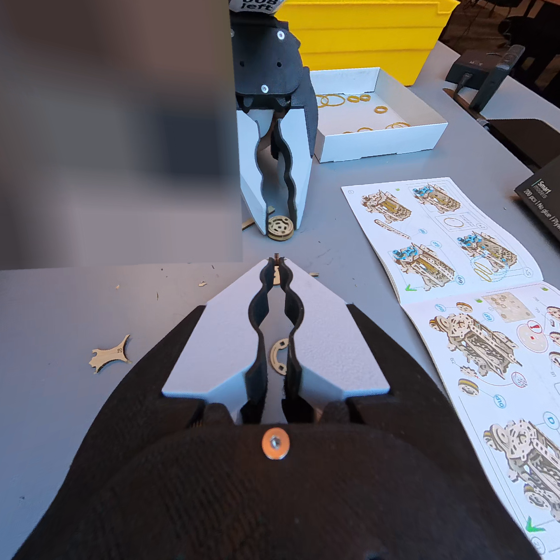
[request] Depth to the spot at (289, 5), please.
A) 0.533 m
B) 0.172 m
C) 0.303 m
D) 0.936 m
[reply] C)
[request] Is the spot at (444, 335) out past 0.26 m from the camera?
A) No
B) Yes
[reply] A)
[request] Is the camera closer to the spot at (223, 404) than to the spot at (355, 312)?
A) Yes
B) No
[reply] A)
[request] How far would I have to move to get from the spot at (259, 201) to the spot at (223, 404) in a straight line?
A) 0.175 m
B) 1.190 m
C) 0.628 m
D) 0.331 m
[reply] A)
[request] Can you estimate how far the spot at (234, 274) is from the spot at (444, 335)?
A) 0.331 m
B) 0.173 m
C) 0.091 m
[reply] B)
[request] From the viewpoint of this shot, is the spot at (401, 263) under 0.11 m away?
A) No
B) Yes
[reply] A)
